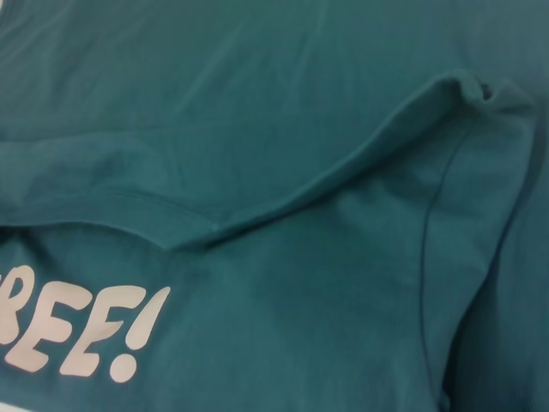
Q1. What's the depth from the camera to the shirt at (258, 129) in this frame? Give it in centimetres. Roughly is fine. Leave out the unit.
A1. 32

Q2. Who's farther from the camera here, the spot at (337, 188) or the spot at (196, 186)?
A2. spot at (196, 186)

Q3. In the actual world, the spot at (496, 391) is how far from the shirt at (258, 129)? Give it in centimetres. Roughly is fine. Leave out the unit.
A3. 19

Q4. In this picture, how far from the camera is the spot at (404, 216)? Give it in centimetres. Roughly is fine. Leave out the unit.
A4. 25

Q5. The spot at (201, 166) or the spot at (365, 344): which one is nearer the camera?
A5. spot at (365, 344)

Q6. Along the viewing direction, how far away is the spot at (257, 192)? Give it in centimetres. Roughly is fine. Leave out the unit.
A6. 29

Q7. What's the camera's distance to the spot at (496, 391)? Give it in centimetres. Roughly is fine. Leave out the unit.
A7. 20

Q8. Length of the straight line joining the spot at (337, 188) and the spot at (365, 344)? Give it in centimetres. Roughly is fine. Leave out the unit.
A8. 8

